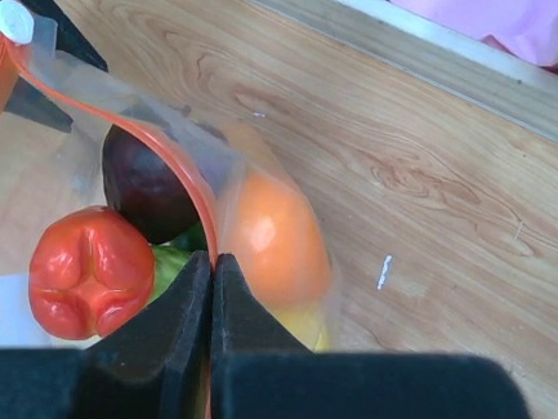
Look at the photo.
The range from the camera to the point at (88, 391) is 35mm.
The distance between the camera and the point at (422, 59) comes out to 384mm.
Ranking the point at (280, 101) and the point at (28, 25) by depth, the farther comes out as the point at (280, 101).
The point at (460, 245) appears at a camera distance of 382mm.
Relative to the camera, the point at (501, 155) sits at a depth of 395mm.
